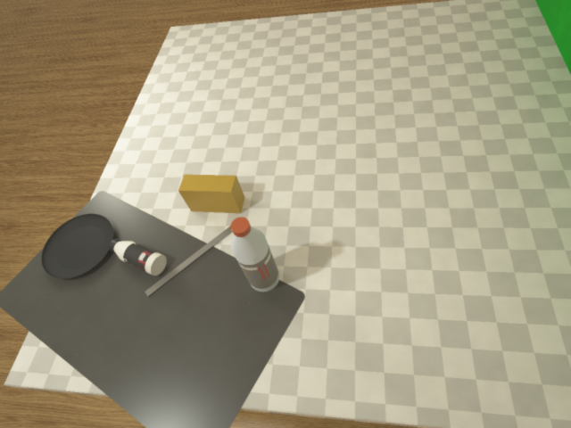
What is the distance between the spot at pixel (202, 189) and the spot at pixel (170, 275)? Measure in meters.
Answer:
~0.190 metres
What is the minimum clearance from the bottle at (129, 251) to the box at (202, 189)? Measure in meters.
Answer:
~0.125 metres
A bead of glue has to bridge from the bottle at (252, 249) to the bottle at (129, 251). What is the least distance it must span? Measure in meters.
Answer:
~0.183 metres
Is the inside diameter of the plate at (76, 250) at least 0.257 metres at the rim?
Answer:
Nope
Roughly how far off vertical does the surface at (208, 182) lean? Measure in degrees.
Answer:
~90 degrees
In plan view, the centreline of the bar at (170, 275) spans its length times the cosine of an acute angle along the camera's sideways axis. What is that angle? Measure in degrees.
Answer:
~40 degrees
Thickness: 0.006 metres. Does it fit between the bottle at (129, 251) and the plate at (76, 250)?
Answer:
Yep
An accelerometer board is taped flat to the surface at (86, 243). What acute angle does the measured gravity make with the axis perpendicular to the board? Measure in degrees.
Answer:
~0 degrees
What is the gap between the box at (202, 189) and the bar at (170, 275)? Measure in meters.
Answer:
~0.015 metres
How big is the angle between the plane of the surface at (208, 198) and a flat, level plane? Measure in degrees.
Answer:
~90 degrees
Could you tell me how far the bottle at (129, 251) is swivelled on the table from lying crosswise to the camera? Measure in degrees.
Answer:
~27 degrees
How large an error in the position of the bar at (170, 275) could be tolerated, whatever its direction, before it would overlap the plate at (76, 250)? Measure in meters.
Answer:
~0.133 metres
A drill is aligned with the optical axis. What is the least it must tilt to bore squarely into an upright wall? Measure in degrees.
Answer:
~55 degrees
